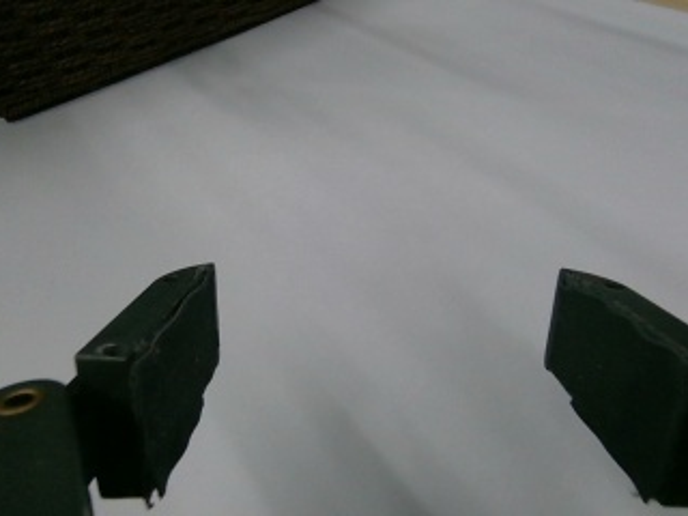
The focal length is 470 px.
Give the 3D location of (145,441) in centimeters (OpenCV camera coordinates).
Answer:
(-2.9, 2.7, 6.7)

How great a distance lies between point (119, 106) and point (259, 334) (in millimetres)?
232

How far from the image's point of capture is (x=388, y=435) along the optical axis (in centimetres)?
16.6

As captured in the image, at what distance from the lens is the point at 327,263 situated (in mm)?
220

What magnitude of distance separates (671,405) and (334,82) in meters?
0.30

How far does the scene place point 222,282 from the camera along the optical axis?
21.8 cm

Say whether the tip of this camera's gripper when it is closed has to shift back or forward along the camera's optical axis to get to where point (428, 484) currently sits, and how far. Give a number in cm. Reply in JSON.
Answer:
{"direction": "forward", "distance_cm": 4.1}

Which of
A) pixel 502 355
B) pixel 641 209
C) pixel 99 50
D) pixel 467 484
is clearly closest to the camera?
pixel 467 484

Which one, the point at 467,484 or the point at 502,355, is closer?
the point at 467,484

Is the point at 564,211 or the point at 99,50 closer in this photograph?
the point at 564,211

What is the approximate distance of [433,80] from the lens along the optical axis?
319mm

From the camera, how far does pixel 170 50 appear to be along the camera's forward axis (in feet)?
1.19

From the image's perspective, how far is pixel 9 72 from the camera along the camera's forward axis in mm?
308

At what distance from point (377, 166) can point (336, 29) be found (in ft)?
0.61

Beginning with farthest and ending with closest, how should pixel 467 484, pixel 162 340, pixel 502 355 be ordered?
1. pixel 502 355
2. pixel 467 484
3. pixel 162 340

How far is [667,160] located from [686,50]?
0.13m

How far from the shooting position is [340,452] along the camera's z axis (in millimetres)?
163

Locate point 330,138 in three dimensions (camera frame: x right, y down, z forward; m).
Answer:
(-0.009, -0.073, 0.285)

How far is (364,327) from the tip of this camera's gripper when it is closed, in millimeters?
86

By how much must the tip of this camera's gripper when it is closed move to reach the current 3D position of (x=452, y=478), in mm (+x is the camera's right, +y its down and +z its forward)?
(29, 66, 42)

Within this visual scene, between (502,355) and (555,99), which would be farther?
(555,99)

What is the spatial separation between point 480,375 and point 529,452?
31mm

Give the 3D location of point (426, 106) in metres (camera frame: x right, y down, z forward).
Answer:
(0.053, -0.097, 0.300)

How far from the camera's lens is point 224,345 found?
19.5 cm

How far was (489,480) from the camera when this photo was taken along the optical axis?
153 mm

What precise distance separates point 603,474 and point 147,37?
0.38m

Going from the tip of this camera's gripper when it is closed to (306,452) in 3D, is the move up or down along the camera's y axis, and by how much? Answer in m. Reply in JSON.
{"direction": "down", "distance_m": 0.062}
